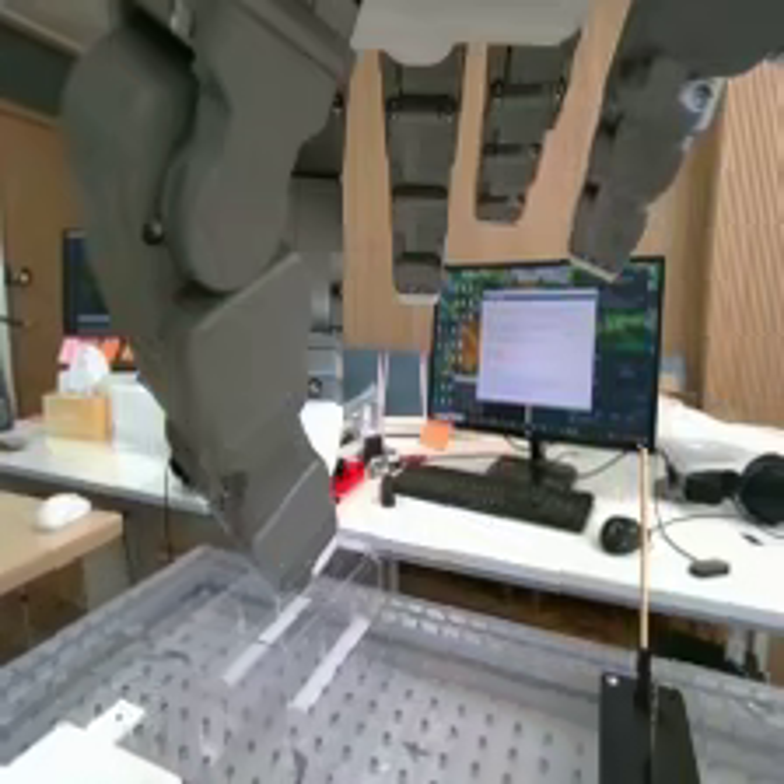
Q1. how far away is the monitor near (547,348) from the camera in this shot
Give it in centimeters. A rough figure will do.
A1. 113 centimeters

